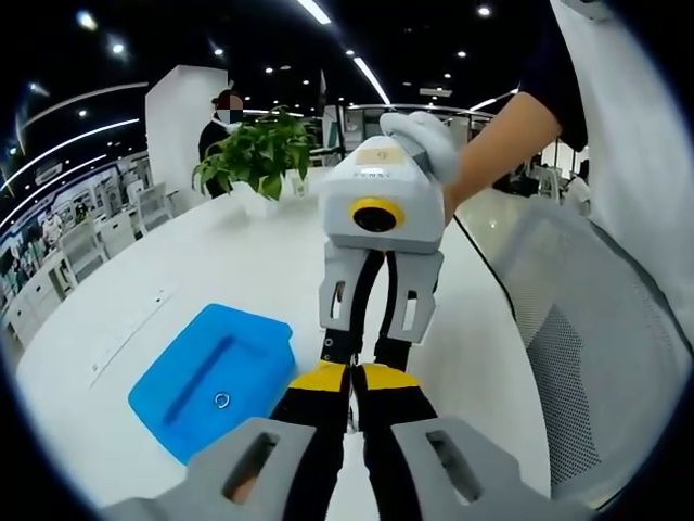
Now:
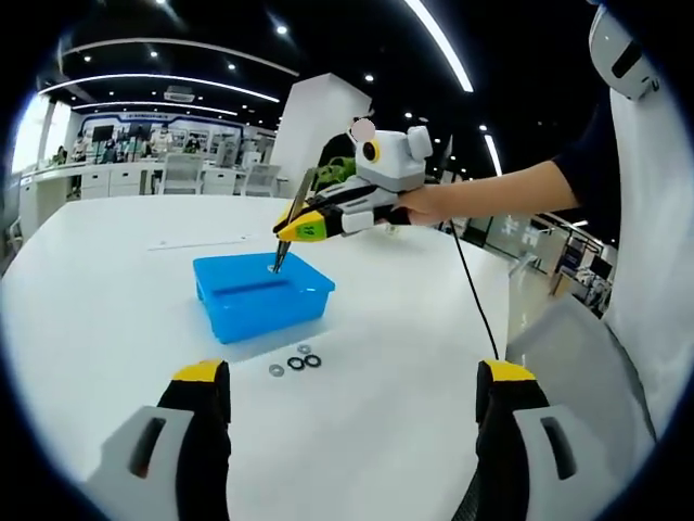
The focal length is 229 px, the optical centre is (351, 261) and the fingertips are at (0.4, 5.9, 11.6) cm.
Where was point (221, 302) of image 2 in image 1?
[178, 425]
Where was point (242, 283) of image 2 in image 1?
[185, 383]
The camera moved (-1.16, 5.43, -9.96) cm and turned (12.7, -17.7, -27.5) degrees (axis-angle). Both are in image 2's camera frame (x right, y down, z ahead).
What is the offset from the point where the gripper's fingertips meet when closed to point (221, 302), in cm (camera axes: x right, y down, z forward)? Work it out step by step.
Match in image 1: (178, 425)
Lens distortion: too large to triangulate
Depth by eye: about 27.0 cm
Right of the camera: about -17.5 cm
Down from the camera: about 5.5 cm
Offset = (right, down, depth) - fingertips = (-17.5, 5.5, 27.0) - (0.4, 5.9, 11.6) = (-17.9, -0.4, 15.4) cm
If I closed now, would that point be between the fingertips? no
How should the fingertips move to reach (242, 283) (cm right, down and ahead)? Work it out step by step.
Match in image 1: (185, 383)
Lens distortion: large, but it has little effect on this depth
Without the rotation = (185, 383) rotated by (-12.7, 17.7, 27.5) degrees = (220, 352)
Parallax in y = 352 - 283 = 69 px
Pixels from centre = 352 - 261 = 91 px
Depth = (focal length * move down - pixels from centre * move ahead) / parallax = (229 * 5.43 - 91 * (-9.96)) / 69 = (1243.47 - (-906.36)) / 69 = 2149.83 / 69 = 31.2 cm
Right of the camera: about -16.2 cm
Down from the camera: about 3.4 cm
Offset = (right, down, depth) - fingertips = (-16.2, 3.4, 31.2) - (0.4, 5.9, 11.6) = (-16.6, -2.5, 19.6) cm
If I closed now, would that point be between the fingertips? no
